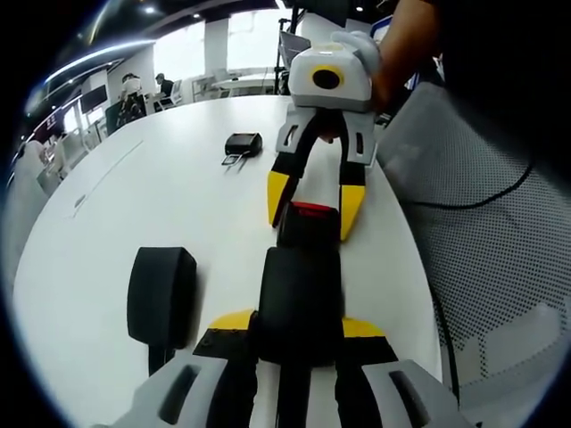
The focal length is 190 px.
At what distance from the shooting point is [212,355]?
0.195 ft

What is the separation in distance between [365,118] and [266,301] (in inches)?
7.21

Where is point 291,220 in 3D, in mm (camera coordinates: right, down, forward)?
(-2, -6, 148)

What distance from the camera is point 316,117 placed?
0.557 feet

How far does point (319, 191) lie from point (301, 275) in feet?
0.428

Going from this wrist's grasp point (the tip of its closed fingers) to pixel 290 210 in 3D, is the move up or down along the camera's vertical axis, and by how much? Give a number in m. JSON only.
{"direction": "up", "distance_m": 0.073}

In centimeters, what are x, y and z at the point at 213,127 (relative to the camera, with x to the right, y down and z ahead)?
(-18.8, -23.9, 36.9)

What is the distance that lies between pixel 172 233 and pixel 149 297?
0.086 meters

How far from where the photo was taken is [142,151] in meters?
0.310

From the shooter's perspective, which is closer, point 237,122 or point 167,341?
point 167,341

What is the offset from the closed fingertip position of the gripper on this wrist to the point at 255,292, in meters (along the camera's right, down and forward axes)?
(-0.032, -0.010, 0.018)

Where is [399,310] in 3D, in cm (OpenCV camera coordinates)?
(8.6, 6.7, 12.6)

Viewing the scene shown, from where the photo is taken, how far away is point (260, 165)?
24.8 centimetres

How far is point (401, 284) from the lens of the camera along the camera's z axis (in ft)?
0.463

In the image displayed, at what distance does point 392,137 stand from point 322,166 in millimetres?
147

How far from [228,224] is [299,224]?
0.242 feet

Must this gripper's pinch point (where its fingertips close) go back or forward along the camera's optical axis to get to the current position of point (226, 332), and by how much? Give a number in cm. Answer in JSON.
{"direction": "back", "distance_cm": 3.7}

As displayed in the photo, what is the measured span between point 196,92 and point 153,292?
15.810 ft

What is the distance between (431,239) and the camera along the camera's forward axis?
16.1 centimetres

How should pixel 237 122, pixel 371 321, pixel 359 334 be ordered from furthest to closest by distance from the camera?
1. pixel 237 122
2. pixel 371 321
3. pixel 359 334

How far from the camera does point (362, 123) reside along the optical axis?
0.156 metres

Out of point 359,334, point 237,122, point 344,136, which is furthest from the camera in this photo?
point 237,122

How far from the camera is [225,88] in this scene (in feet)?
5.091

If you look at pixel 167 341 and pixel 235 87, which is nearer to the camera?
pixel 167 341

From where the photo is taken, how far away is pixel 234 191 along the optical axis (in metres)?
0.209

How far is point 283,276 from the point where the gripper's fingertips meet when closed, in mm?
32

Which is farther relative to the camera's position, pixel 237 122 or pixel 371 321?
pixel 237 122
